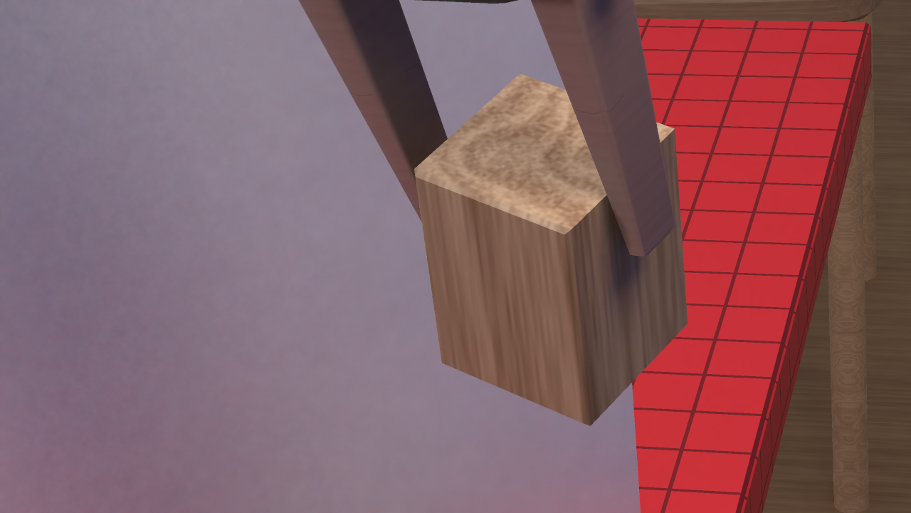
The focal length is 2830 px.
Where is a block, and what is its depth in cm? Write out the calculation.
Position in the image: (543, 258)
Edges: (540, 80), (562, 414)
Size in pixels = √((562 − 540)² + (414 − 80)²) = 335 px
Real size ≈ 7.9 cm
Depth = focal length × real size ÷ size in pixels = 2830 × 7.9 ÷ 335 = 66.7 cm
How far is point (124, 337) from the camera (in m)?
0.807
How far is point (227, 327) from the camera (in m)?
0.822
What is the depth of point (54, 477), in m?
0.815
